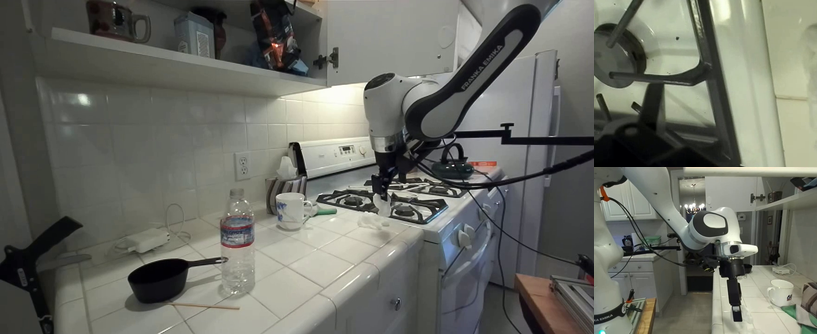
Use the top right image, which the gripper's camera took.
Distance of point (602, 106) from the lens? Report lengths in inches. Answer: Approximately 16.1 in.
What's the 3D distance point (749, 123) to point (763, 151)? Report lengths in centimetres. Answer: Approximately 3.3 cm.
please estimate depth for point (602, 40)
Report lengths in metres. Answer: Approximately 0.342 m.
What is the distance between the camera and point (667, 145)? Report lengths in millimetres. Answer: Approximately 107 mm.
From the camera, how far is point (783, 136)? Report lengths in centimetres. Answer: Approximately 31.8 cm.
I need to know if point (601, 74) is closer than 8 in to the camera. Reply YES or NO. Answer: NO.
